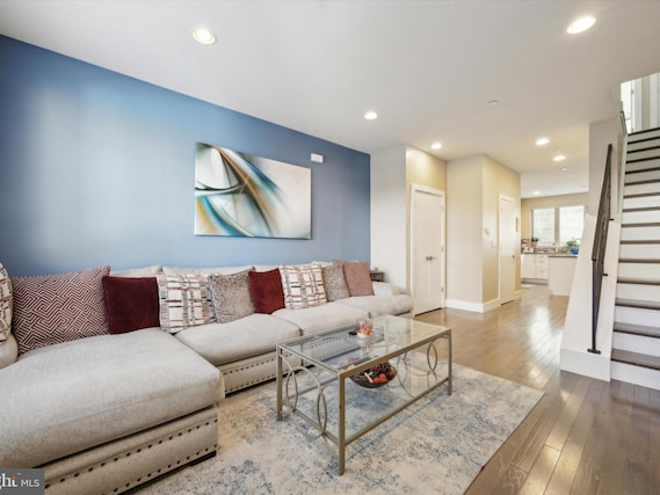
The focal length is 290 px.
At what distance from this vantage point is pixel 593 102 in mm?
2994

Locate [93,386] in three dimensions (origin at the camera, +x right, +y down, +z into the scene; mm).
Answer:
(-1032, 607, 1280)

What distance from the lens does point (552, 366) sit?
2.56 metres

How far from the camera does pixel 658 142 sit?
403 centimetres

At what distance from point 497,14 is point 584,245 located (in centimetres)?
240

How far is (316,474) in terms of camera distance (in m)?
1.39

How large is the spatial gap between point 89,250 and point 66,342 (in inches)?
33.8

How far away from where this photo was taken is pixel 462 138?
13.2ft

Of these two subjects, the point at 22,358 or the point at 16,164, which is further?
the point at 16,164

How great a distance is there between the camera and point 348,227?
14.5ft

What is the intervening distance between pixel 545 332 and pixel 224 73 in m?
4.60

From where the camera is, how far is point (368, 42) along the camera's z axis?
2.14 metres

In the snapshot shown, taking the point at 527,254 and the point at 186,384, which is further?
the point at 527,254

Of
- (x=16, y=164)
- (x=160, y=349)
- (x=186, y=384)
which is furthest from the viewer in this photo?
(x=16, y=164)

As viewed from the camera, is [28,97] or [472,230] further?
[472,230]

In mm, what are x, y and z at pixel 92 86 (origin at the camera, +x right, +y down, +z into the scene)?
(-1983, -1347, 2446)

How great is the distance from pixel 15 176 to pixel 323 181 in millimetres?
2951

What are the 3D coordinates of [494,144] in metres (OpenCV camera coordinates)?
(2.47, -1.55, 4.27)

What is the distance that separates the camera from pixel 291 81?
8.76 ft

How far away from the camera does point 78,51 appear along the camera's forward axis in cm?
229

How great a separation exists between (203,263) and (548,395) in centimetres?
319

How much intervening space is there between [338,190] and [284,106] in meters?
1.46

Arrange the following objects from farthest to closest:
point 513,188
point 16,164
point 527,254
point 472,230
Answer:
point 527,254 > point 513,188 > point 472,230 > point 16,164
